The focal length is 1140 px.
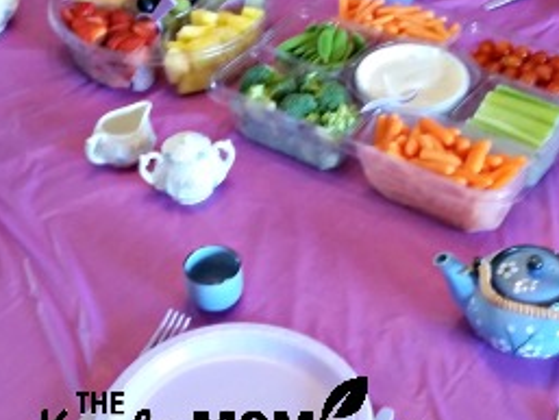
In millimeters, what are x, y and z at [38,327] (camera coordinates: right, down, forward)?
(-225, 109, 1081)

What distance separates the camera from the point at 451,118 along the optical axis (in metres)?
1.22

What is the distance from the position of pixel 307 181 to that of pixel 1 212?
1.05 feet

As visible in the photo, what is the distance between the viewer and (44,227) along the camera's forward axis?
1183 millimetres

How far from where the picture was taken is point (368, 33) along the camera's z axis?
1317 millimetres

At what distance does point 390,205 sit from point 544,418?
30cm

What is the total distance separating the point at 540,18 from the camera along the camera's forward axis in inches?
56.2

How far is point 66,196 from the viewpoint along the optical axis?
1.22 metres

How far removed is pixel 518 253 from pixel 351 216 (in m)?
0.21

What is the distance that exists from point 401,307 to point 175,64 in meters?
0.42

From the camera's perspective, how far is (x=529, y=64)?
4.12 feet

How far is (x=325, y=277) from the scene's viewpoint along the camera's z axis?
43.7 inches

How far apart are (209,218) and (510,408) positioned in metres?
0.37

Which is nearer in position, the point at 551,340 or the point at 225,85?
the point at 551,340

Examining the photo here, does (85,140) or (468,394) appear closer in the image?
(468,394)

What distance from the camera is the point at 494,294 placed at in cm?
98

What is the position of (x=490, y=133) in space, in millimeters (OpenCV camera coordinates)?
(221, -80, 1181)

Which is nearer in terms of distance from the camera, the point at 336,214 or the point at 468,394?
the point at 468,394

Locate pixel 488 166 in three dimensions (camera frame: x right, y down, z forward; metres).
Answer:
(0.21, -0.04, 1.12)

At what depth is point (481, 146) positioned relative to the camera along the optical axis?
1.13 meters

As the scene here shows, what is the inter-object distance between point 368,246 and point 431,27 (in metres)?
0.32
